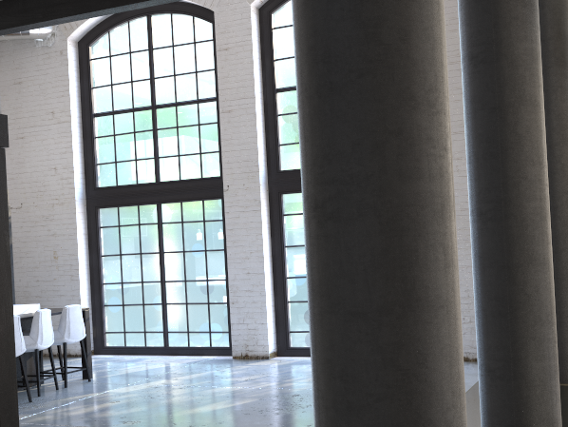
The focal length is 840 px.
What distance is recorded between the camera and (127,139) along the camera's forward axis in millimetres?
12458

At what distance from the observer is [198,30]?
1201cm

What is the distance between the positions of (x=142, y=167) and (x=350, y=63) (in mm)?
9867

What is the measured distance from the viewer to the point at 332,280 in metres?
2.79

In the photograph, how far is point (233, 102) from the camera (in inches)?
450

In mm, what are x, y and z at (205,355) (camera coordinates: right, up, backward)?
(-1110, -2003, -11843)

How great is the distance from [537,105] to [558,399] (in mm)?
1961

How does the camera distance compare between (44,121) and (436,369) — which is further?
(44,121)

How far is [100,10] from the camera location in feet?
7.39

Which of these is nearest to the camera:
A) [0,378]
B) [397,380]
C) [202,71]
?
[397,380]

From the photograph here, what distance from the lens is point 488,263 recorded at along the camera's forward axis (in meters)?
5.64

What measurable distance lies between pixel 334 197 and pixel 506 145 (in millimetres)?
3115

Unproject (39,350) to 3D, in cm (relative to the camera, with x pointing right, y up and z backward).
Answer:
(-274, -153, -933)

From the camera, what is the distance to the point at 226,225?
11.4 m

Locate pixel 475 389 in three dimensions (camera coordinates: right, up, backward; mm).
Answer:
(1884, -1732, -8318)

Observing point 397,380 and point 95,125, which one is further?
point 95,125

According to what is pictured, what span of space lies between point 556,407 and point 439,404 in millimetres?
3205

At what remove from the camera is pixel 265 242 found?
11296 millimetres

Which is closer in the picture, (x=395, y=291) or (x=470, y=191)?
(x=395, y=291)

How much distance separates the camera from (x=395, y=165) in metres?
2.73

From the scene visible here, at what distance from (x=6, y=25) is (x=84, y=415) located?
20.3ft

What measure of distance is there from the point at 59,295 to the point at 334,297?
411 inches

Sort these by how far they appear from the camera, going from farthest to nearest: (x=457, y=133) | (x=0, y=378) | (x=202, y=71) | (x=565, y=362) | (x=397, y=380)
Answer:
1. (x=202, y=71)
2. (x=457, y=133)
3. (x=565, y=362)
4. (x=0, y=378)
5. (x=397, y=380)
